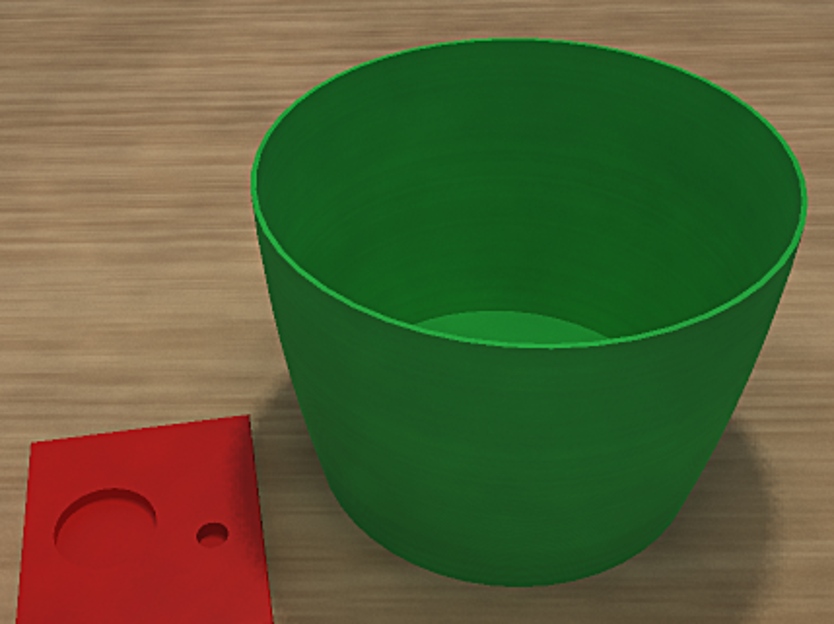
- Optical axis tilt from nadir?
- about 49 deg
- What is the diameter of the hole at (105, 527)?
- about 3.1 centimetres
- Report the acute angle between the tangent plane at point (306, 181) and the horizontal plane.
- about 86 deg
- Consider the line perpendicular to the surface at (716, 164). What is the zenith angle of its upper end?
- about 86 deg
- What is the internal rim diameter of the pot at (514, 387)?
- about 14.7 centimetres
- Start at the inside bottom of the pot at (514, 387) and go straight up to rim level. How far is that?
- about 10.4 centimetres
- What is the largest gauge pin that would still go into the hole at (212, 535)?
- about 1.0 centimetres
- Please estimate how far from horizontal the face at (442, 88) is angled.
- about 87 deg
